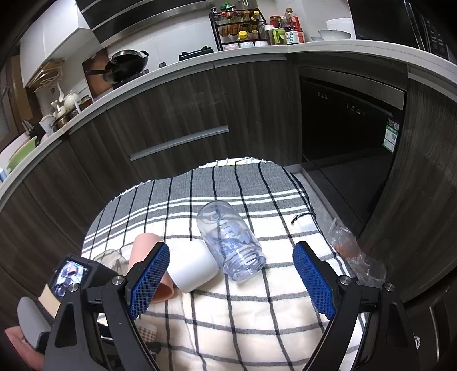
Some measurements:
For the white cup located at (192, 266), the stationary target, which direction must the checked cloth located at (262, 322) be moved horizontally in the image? Left
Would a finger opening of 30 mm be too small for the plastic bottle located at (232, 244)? Yes
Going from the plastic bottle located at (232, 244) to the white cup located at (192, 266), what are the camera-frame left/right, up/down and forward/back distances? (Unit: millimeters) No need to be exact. 52 mm to the left; 29 mm down; 12 mm back
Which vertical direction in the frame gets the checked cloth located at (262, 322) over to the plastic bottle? Up
